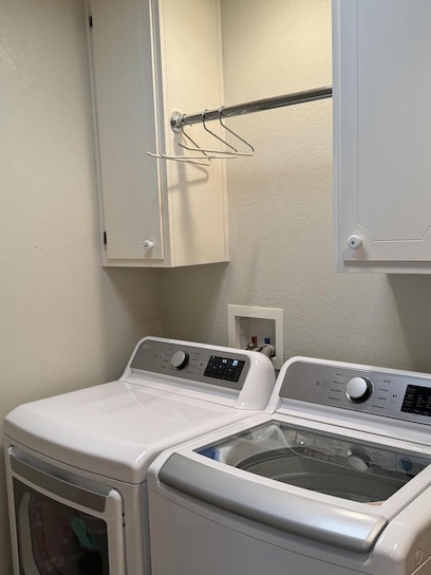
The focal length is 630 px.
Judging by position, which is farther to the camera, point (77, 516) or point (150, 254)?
point (150, 254)

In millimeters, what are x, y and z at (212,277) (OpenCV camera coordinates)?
(-11, -37, 2396)

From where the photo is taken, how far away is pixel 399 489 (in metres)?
1.30

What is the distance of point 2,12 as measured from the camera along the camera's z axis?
2.04m

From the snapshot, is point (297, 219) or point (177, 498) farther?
point (297, 219)

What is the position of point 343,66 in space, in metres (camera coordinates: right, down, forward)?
(0.32, -0.55, 1.60)

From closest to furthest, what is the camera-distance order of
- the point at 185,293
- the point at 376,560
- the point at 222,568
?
the point at 376,560, the point at 222,568, the point at 185,293

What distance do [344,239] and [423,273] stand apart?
0.71 feet

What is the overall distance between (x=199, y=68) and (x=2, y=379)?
1245 millimetres

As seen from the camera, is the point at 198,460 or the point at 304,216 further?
the point at 304,216

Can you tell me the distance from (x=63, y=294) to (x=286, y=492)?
1249 millimetres

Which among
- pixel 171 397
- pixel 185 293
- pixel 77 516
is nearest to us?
pixel 77 516

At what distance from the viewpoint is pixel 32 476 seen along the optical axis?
5.96 ft

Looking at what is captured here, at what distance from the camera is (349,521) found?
116 cm

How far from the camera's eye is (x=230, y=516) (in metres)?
1.33

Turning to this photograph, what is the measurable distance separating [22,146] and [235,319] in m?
0.96

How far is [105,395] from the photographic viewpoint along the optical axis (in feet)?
6.87

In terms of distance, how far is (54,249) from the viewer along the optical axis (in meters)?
2.21

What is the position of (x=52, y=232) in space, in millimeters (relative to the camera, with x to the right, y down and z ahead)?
(-573, -194, 2200)

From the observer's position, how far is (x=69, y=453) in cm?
167

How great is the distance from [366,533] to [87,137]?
1697 mm

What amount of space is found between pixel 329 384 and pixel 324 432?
0.16m

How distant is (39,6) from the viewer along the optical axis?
214 centimetres
